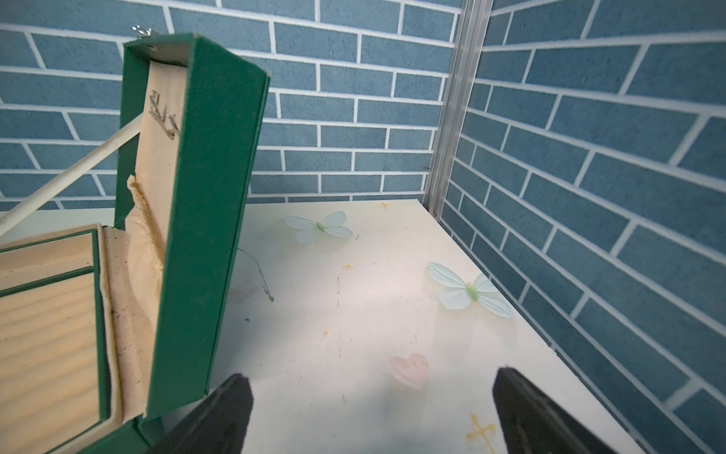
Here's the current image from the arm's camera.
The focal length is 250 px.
> What lateral offset do the fingertips have to make up to be aligned with the box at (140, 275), in m?
Left: 0.176 m.
> Project the fingertip-to-box vector onto the approach axis: how long is it, in m?
About 0.099 m.
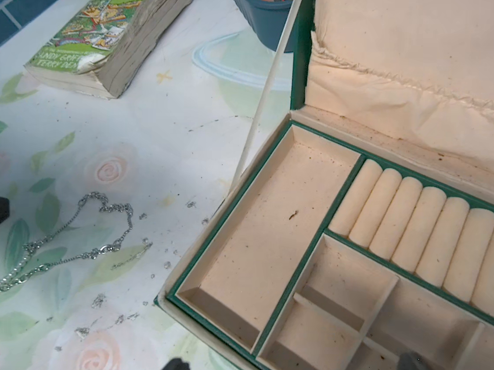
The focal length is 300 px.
> What lateral offset do the fingertips have to make up to be aligned with the box at (307, 308), in m?
Right: 0.012 m.
> Project the fingertip-to-box at (307, 308) vector onto the approach axis: how long is it, in m?
About 0.081 m.
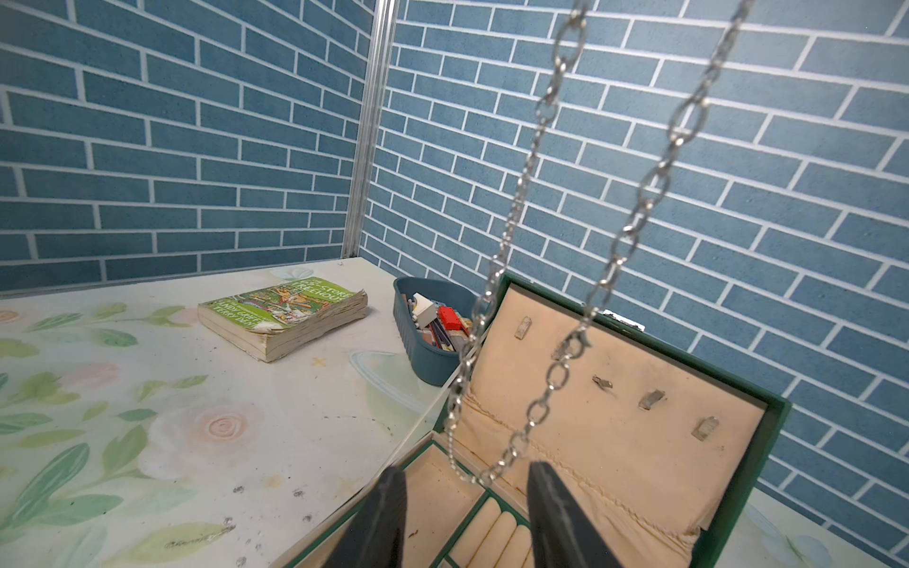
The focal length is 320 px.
> What lateral offset do the fingertips have to make up to be aligned with the box at (661, 486), in m?
Right: 0.164 m.
> Project the fingertip-to-book vector onto the approach axis: how long is it, in m?
About 0.319 m.
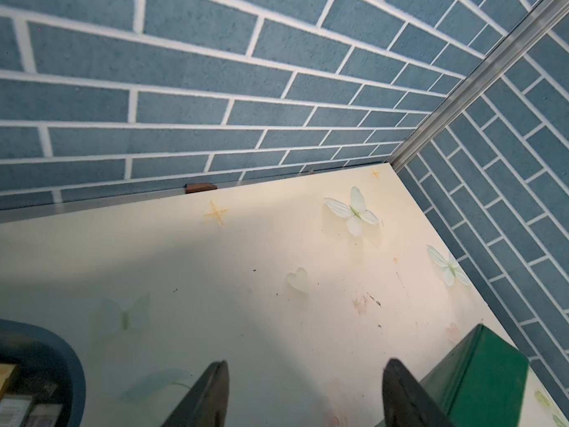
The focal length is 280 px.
> What lateral offset do the fingertips have to make up to be aligned with the book at (50, 412), in m?
Left: 0.178 m.
> Project the fingertip-to-book at (50, 412) vector onto the approach axis: how long is it, in m?
About 0.050 m.
